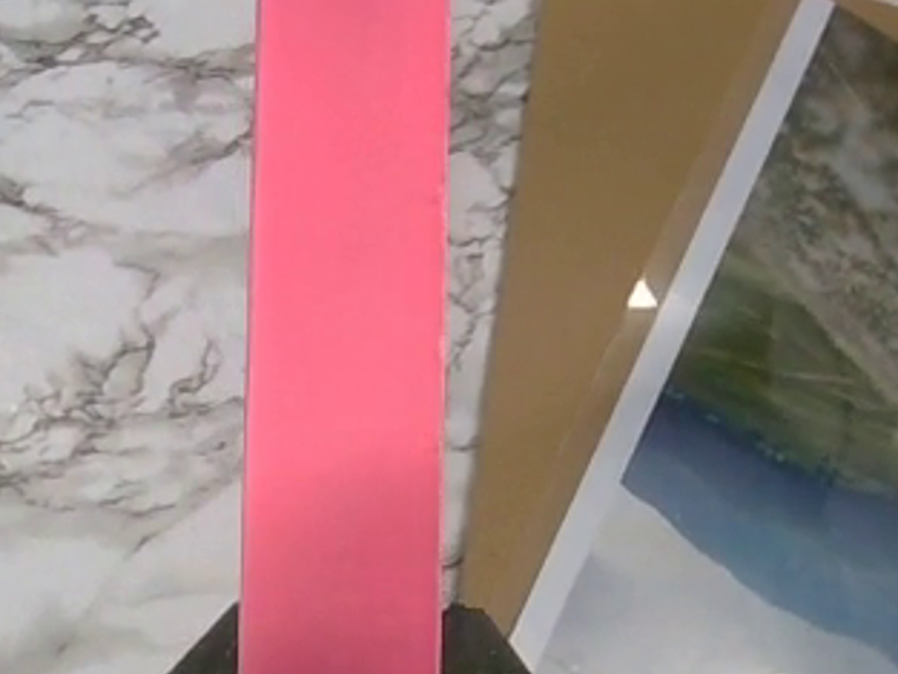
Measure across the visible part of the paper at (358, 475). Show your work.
Actual span ≈ 1.8 cm
Opposite edges: (249, 474), (441, 477)
Span in pixels = √((441 - 249)² + (477 - 474)²) = 192 px
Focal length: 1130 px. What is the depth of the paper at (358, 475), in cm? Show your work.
Depth = focal length × actual span / span in pixels = 1130 × 1.8 / 192 = 10.6 cm
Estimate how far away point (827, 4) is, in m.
0.538
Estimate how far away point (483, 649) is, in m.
0.121
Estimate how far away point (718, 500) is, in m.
0.506
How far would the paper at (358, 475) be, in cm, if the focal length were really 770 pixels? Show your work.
Depth = focal length × actual span / span in pixels = 770 × 1.8 / 192 = 7.2 cm
